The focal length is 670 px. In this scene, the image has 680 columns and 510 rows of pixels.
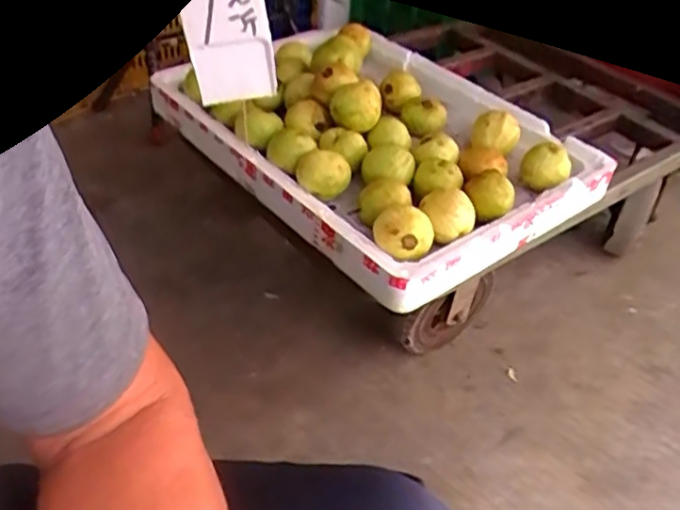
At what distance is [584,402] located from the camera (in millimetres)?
1080

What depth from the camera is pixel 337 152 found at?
875mm

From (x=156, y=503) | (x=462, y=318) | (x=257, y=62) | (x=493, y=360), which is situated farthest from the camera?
(x=493, y=360)

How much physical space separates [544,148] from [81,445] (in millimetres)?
780

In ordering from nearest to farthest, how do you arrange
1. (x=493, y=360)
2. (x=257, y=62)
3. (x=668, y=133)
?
(x=257, y=62) → (x=493, y=360) → (x=668, y=133)

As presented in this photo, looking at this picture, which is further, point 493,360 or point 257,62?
point 493,360

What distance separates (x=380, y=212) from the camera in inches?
31.54

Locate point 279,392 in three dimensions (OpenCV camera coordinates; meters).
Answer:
(-0.100, 0.227, 1.097)

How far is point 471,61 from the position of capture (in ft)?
4.909

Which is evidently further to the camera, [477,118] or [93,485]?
[477,118]

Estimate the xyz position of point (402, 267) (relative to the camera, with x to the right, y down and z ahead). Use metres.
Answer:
(0.070, 0.014, 0.749)

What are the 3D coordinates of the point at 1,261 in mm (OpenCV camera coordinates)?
(-146, 3, 288)

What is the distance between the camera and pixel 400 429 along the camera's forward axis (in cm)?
96.6

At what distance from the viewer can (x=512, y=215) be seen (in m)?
0.850

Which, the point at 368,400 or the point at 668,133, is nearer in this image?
the point at 368,400

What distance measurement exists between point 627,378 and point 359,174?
0.606 metres

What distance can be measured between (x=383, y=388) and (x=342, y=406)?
0.241 feet

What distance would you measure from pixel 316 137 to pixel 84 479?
66.4 centimetres

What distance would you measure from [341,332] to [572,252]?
1.669ft

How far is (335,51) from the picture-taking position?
1.043 metres

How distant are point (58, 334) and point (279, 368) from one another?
0.880m

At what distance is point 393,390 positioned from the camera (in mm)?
1044

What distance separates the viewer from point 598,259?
1334 mm
